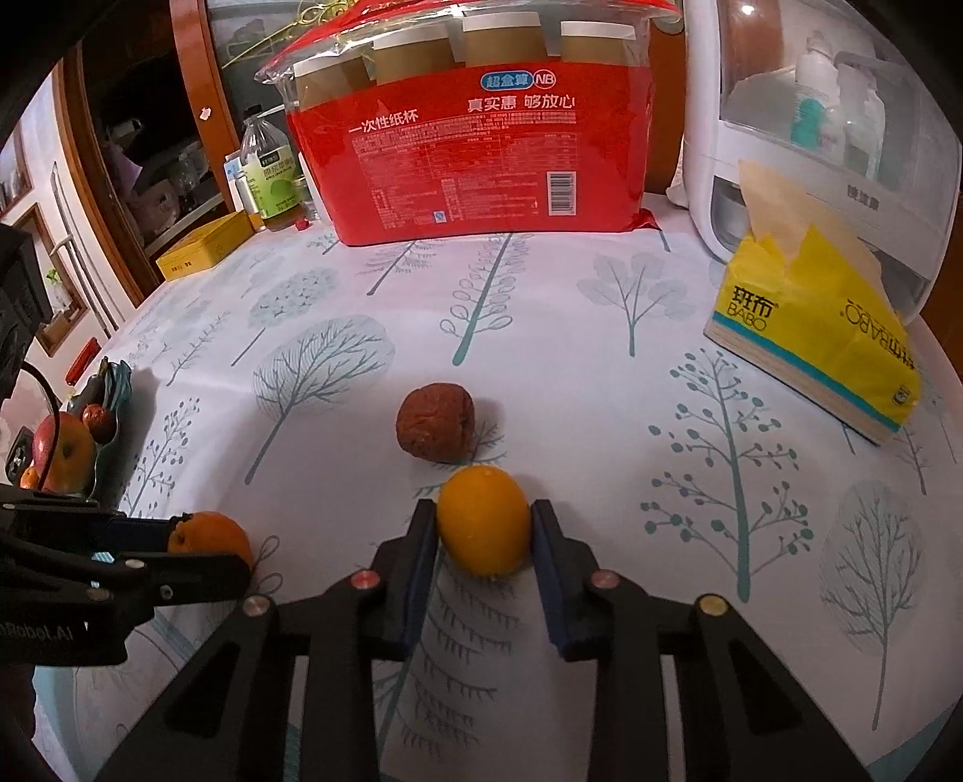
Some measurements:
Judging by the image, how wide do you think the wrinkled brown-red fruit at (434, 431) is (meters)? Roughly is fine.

0.03 meters

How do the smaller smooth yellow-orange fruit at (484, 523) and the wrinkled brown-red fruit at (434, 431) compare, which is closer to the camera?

The smaller smooth yellow-orange fruit

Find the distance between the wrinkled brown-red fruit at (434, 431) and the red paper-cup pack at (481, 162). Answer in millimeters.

213 millimeters

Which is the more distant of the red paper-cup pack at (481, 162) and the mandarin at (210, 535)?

The red paper-cup pack

